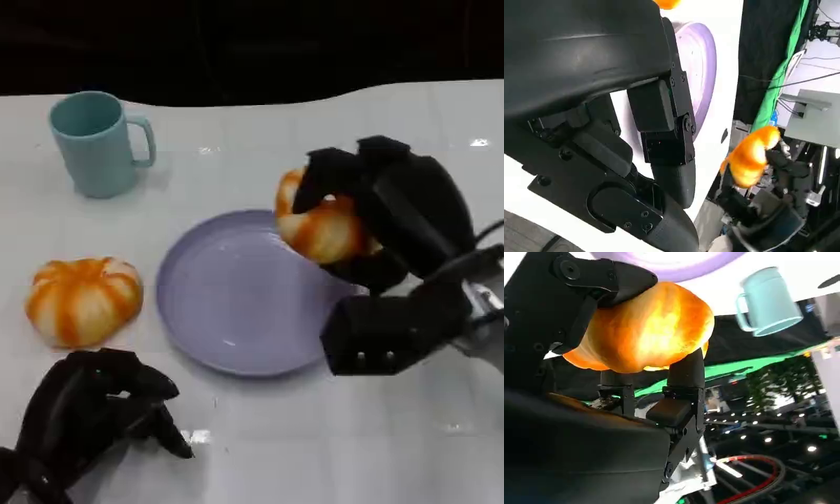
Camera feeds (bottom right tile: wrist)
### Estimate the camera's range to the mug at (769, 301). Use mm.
around 331 mm

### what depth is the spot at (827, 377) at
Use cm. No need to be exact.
around 227 cm

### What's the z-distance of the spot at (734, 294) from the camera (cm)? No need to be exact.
around 40 cm

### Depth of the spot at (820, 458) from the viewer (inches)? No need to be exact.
around 137 in

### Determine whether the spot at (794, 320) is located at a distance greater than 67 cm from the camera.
no

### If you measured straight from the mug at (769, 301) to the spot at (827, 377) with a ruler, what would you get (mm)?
around 2506 mm

